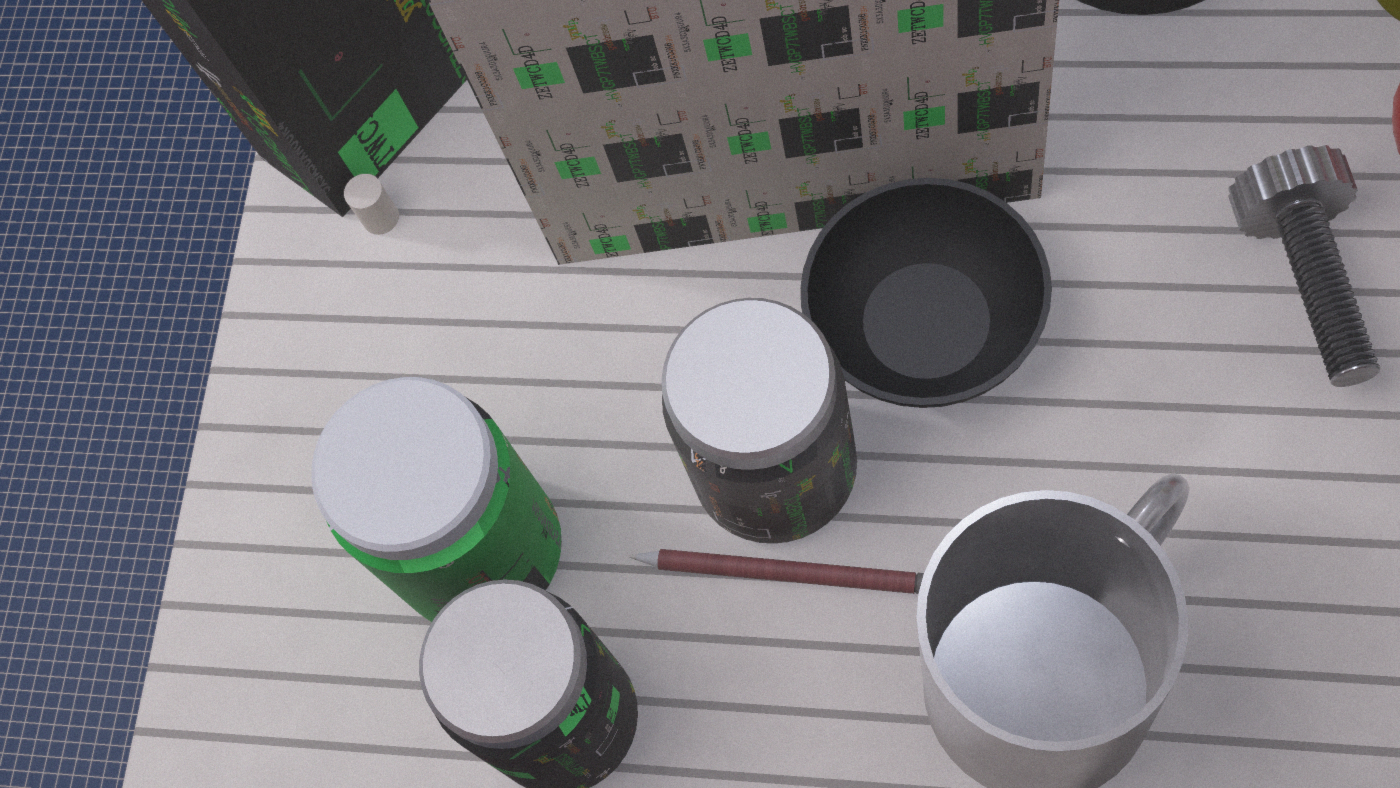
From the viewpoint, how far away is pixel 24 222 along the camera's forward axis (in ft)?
6.07

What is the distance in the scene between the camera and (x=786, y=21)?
2.006 feet

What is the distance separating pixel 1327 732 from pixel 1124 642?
81 mm

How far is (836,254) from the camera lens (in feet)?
2.40

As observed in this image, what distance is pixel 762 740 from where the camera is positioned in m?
0.68

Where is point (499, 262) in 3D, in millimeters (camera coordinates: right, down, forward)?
(-90, -59, 777)

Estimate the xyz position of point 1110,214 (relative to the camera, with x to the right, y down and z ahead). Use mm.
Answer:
(176, -77, 745)

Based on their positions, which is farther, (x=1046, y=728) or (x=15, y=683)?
(x=15, y=683)

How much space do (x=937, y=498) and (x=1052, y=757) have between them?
0.16 m

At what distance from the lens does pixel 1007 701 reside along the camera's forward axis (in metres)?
0.67

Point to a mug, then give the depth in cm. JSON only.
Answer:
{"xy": [1052, 635], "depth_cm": 67.8}

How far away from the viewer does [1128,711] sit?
664 mm

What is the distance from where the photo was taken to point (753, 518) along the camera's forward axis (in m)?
0.68

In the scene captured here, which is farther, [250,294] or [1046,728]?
[250,294]

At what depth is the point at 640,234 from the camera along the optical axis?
0.75m

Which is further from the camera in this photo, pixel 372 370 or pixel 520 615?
pixel 372 370

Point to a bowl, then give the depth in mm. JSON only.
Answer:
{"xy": [927, 291], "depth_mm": 739}

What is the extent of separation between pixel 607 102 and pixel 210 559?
0.881ft

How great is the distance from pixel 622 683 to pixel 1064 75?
13.24 inches
